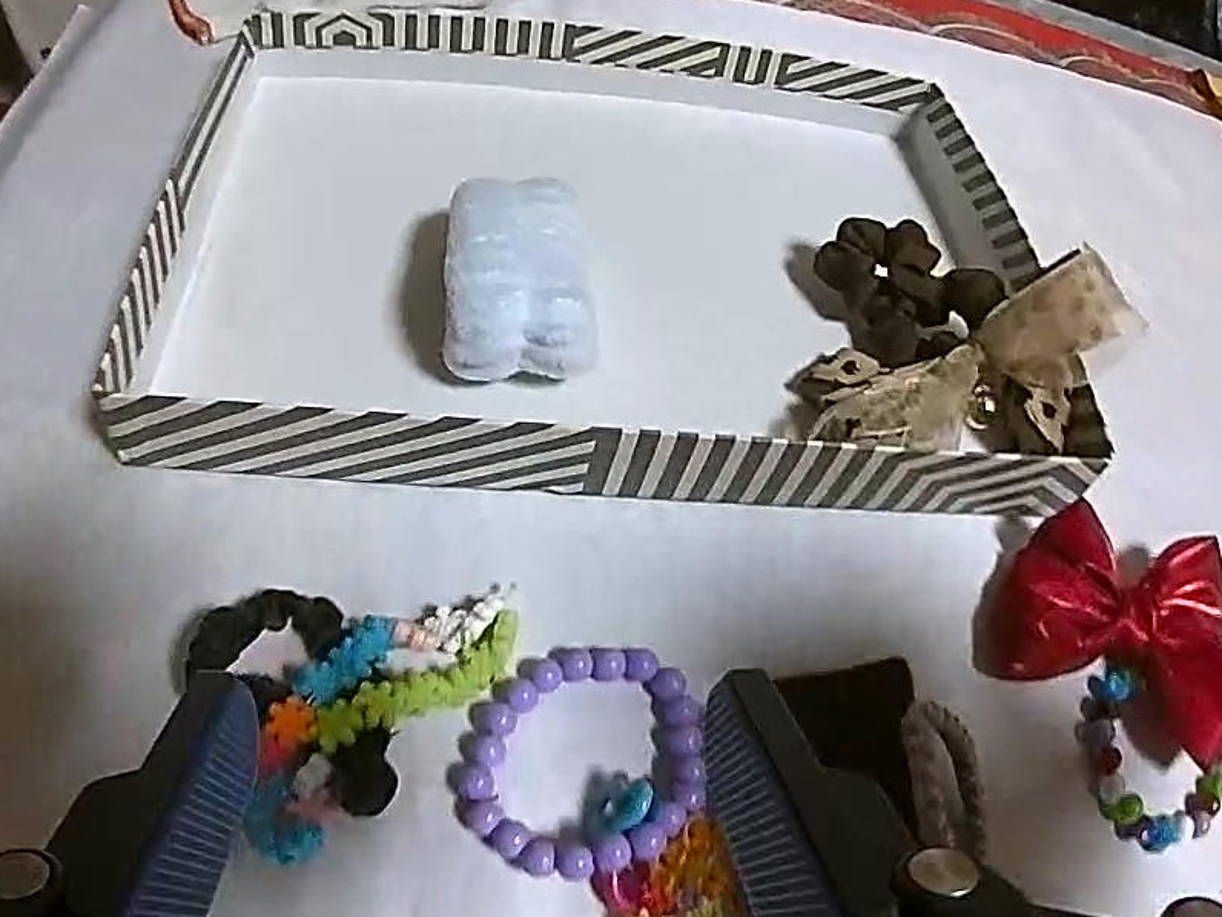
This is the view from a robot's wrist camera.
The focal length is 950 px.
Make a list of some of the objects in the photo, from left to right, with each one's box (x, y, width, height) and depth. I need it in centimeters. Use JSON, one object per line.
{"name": "striped white tray", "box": [92, 12, 1018, 504], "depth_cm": 26.6}
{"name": "black hair tie", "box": [330, 727, 69, 92], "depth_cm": 22.7}
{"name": "light blue fluffy scrunchie", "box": [444, 178, 153, 204], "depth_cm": 28.5}
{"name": "purple beaded bracelet", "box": [454, 647, 251, 235], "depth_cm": 22.8}
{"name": "beige ribbon bow", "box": [794, 247, 347, 205], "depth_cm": 27.8}

